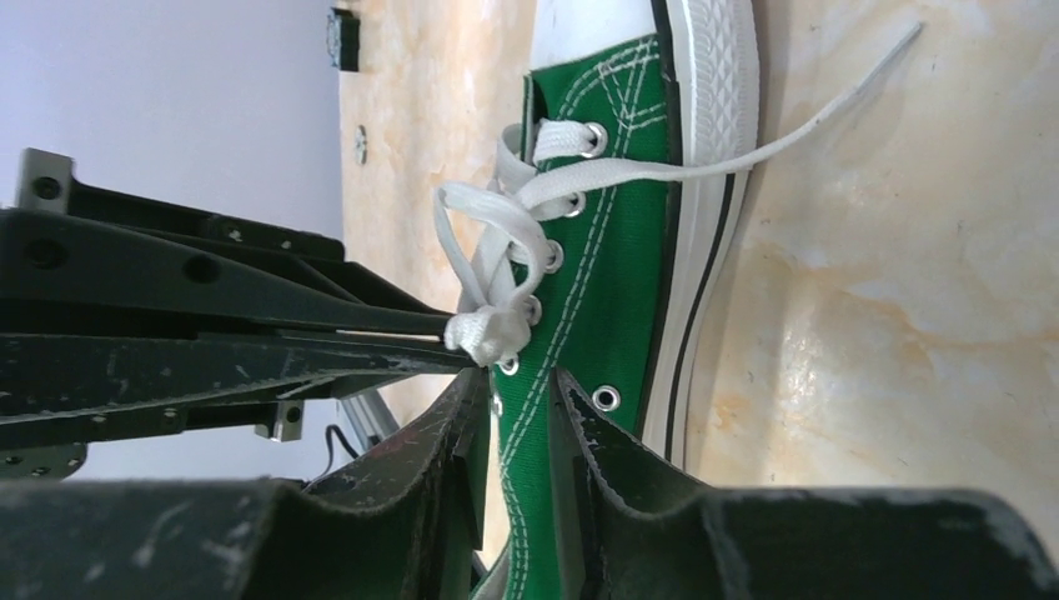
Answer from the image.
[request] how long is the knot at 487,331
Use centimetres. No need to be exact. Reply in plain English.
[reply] In real life, the knot at 487,331 is about 2 centimetres long.
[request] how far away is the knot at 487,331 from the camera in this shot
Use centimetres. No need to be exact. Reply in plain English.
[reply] The knot at 487,331 lies at roughly 15 centimetres from the camera.
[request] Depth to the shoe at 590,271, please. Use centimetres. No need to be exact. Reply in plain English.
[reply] The distance from the camera to the shoe at 590,271 is 15 centimetres.
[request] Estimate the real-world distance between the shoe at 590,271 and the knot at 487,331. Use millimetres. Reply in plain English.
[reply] distance from the shoe at 590,271 to the knot at 487,331 is roughly 33 millimetres
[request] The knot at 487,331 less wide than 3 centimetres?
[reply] Yep.
